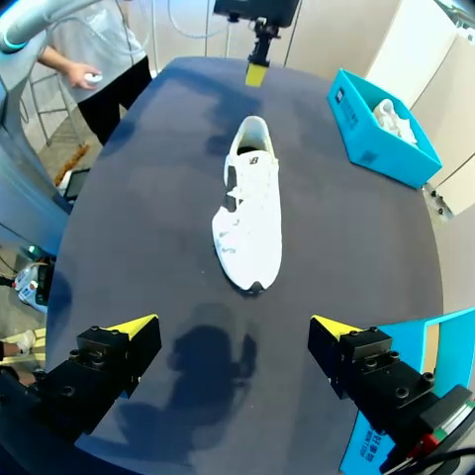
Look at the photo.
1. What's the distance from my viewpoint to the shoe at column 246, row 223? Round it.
I'd say 29 centimetres.
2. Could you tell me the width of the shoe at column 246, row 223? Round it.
Roughly 9 centimetres.
